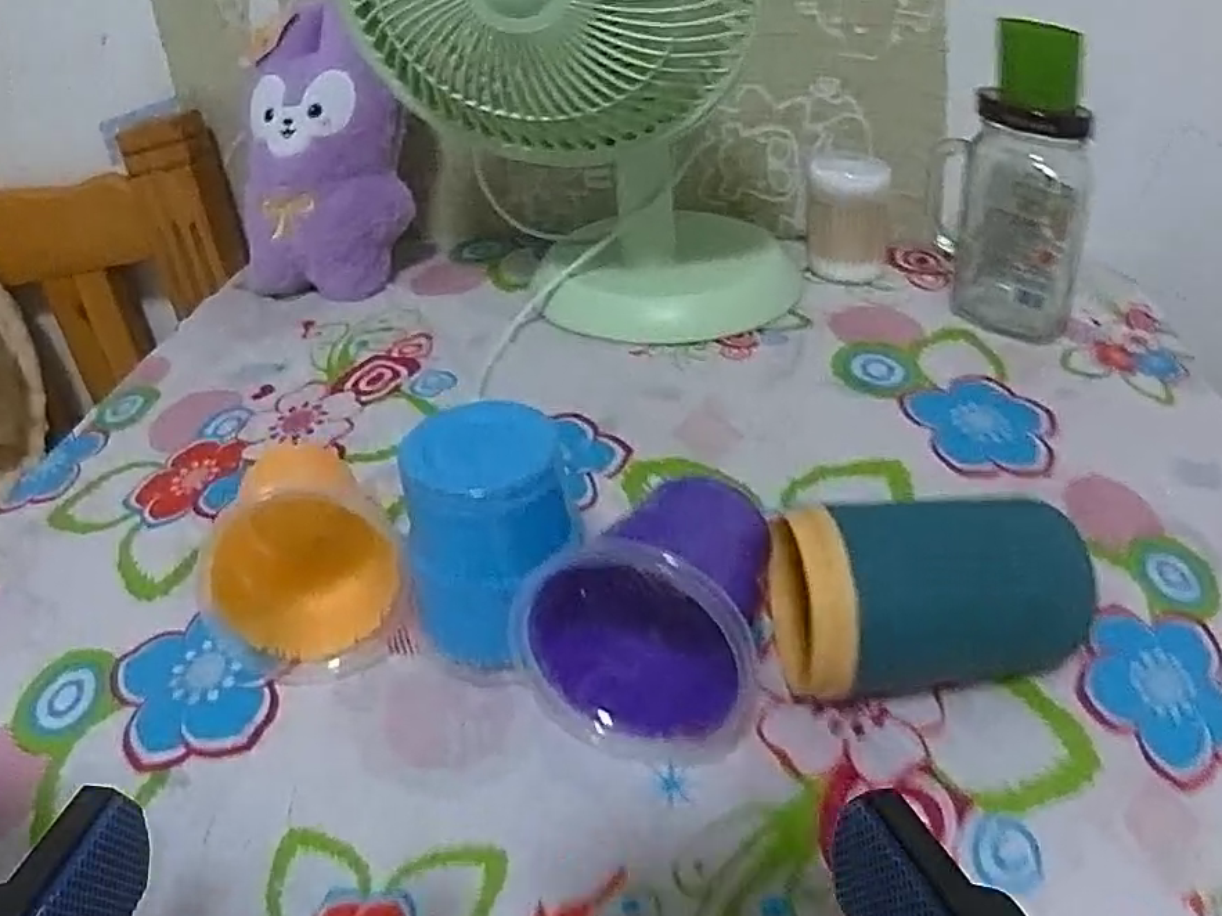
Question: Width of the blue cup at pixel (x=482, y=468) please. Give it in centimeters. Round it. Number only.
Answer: 6

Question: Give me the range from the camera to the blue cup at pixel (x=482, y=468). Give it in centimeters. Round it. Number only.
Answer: 26

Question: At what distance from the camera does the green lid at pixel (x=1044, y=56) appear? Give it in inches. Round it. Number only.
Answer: 13

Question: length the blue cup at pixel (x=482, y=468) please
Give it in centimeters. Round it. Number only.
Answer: 9

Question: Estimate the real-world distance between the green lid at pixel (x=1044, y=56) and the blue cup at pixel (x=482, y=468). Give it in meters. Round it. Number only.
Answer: 0.39

